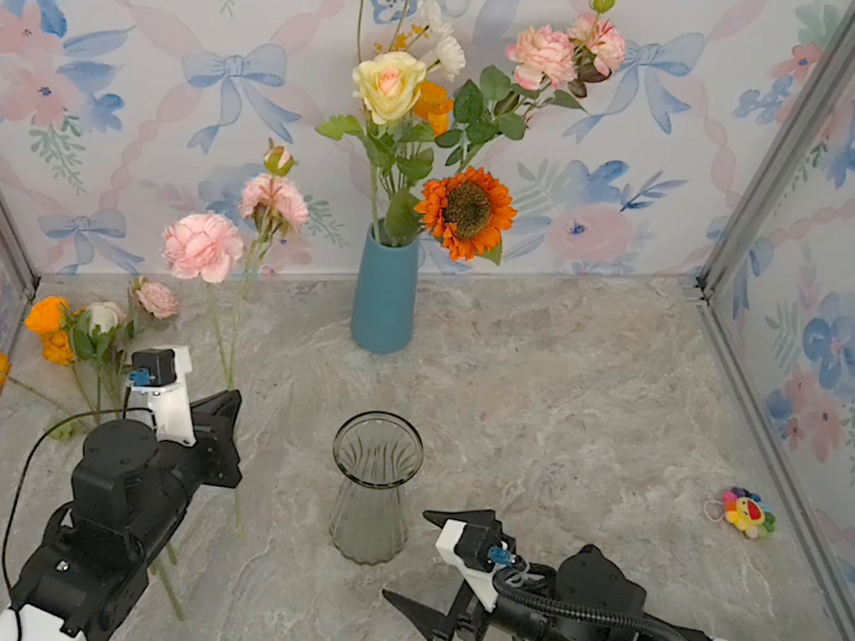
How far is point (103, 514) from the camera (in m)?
0.535
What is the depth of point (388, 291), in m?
1.090
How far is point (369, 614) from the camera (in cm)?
87.9
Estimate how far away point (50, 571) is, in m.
0.552
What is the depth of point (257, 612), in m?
0.881
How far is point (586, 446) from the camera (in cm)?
103.1
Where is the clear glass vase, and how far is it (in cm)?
(369, 509), 90.9 cm
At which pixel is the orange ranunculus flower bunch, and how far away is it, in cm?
(47, 318), 111.6 cm
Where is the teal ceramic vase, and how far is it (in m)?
(384, 295), 1.090 m
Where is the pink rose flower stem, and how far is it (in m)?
(167, 305), 1.147 m
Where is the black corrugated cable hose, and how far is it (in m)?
(672, 632), 0.520 m
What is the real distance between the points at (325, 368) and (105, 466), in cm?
60.4
